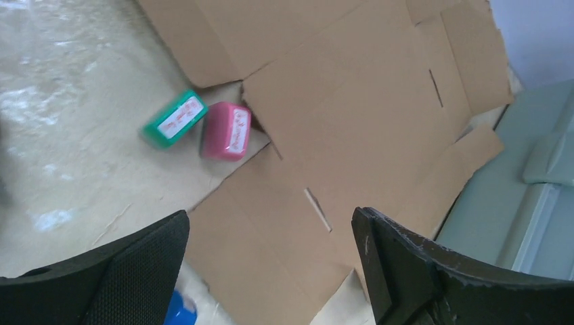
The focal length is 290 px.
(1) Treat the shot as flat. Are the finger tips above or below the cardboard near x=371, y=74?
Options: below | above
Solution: below
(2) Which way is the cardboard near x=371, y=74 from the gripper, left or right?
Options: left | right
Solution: right
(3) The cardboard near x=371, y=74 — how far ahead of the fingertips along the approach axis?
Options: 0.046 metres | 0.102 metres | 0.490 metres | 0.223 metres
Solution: 0.223 metres
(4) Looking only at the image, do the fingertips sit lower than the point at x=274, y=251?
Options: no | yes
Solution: no
